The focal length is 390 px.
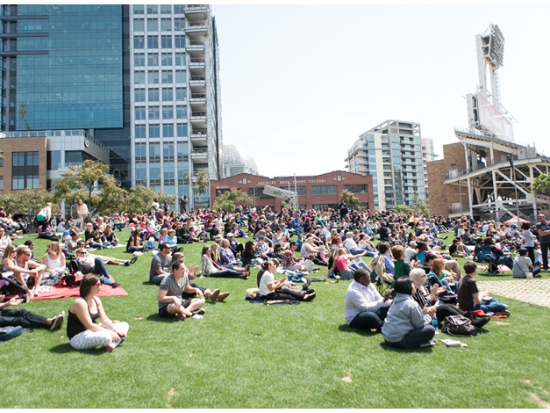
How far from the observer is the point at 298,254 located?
18.7m

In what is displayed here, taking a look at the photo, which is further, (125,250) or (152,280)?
(125,250)

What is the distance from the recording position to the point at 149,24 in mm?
78263

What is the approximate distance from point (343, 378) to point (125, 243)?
17048mm

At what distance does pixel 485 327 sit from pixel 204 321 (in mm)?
5284

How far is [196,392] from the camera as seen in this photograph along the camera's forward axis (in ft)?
15.6

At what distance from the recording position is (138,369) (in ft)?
17.3

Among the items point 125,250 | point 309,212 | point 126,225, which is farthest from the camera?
point 309,212

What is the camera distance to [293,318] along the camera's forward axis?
7920 mm

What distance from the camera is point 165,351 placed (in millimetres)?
5948

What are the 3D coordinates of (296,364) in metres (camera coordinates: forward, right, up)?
(5.59, 0.31, -2.24)

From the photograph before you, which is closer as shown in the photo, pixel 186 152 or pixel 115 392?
pixel 115 392

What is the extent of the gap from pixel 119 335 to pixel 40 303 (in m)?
3.28

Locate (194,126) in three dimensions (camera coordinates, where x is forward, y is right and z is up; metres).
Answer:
(78.14, -16.14, 16.01)

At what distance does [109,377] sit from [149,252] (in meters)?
12.4

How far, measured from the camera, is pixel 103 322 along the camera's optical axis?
6260 mm

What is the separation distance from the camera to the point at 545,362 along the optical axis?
5596 millimetres

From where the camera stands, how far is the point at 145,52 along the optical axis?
77.8 m

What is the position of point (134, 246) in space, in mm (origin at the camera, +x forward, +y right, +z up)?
(16833, -6054, -1722)

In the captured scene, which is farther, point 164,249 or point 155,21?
point 155,21

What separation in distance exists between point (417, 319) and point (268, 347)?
2372 mm

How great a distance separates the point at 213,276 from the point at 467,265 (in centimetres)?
738

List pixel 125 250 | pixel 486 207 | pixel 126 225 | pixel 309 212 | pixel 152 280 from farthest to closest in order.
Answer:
pixel 486 207 → pixel 309 212 → pixel 126 225 → pixel 125 250 → pixel 152 280
